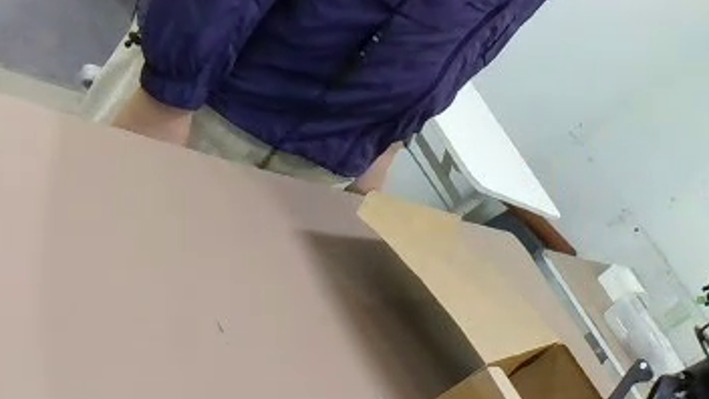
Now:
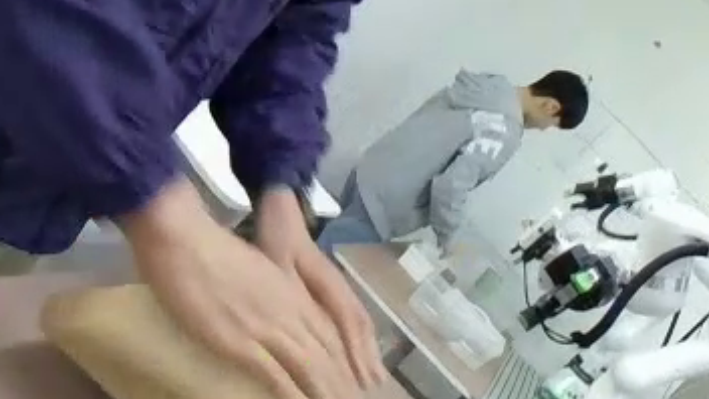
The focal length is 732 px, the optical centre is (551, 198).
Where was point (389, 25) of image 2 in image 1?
[619, 64]
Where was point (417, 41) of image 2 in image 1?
[639, 80]
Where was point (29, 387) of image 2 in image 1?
[331, 267]
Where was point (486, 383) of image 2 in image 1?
out of view
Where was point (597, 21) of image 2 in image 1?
out of view
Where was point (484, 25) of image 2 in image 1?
[703, 72]
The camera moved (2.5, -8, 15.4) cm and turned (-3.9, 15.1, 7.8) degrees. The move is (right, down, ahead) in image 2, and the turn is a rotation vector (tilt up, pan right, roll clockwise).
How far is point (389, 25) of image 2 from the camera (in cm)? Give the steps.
In image 1: (619, 64)
Lens distortion: small
Corrected for the turn = (619, 64) rotated by (3.9, -15.1, -7.8) degrees = (402, 15)
Disparity in x = 402 - 389 = 13 px
Pixels from centre = 402 - 551 = -149 px
Depth = (focal length * move right - pixels from centre * move ahead) / disparity = (732 * 2.5 - (-149) * 15.4) / 13 = (1830 - (-2294.6)) / 13 = 4124.6 / 13 = 317.3 cm
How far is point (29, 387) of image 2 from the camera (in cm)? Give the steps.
In image 1: (331, 267)
Lens distortion: too large to triangulate
Depth ~ 42.9 cm
